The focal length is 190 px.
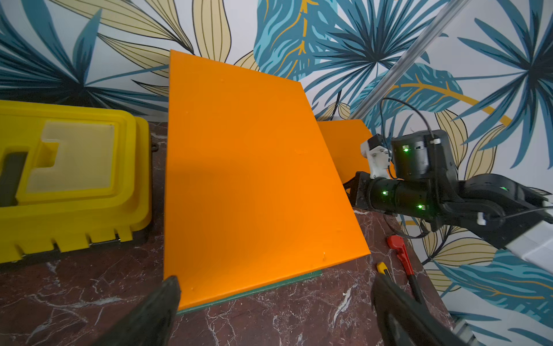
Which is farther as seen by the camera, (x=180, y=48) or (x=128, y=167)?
(x=180, y=48)

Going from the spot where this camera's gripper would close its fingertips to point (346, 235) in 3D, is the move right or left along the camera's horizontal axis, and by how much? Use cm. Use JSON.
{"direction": "right", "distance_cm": 9.7}

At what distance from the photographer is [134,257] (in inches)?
13.81

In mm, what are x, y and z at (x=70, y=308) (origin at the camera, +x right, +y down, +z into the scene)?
(-310, 192, 291)

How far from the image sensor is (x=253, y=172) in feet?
0.85

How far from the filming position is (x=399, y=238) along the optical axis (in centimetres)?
62.7

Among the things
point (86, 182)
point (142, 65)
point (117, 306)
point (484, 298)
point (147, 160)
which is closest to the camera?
point (86, 182)

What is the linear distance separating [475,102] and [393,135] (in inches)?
9.23

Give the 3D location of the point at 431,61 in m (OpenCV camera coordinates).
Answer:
(0.496, -0.330, 0.617)

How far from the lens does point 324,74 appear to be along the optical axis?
0.62 m

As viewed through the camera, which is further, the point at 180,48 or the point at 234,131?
the point at 180,48

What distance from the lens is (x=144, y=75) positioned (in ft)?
1.46

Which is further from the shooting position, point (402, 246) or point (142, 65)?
point (402, 246)

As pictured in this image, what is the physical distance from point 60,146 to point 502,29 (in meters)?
0.92

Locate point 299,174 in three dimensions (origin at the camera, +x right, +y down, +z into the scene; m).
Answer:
(0.036, 0.004, 0.289)

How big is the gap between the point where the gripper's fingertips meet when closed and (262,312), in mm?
365

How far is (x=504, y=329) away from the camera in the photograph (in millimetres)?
522

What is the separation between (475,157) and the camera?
21.31 inches

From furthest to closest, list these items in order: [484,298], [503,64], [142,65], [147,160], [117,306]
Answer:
[484,298]
[503,64]
[142,65]
[117,306]
[147,160]

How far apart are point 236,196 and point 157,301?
156 millimetres

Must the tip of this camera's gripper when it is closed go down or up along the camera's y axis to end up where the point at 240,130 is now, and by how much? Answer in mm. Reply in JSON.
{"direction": "up", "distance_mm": 108}

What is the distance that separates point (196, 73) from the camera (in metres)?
0.31

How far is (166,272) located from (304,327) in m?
0.36

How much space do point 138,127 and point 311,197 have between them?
28.3 cm

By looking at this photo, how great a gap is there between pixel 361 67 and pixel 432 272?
0.70m

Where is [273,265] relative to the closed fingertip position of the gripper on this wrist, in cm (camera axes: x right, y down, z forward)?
(-0.3, 4.4, 11.4)

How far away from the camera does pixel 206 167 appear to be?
0.23m
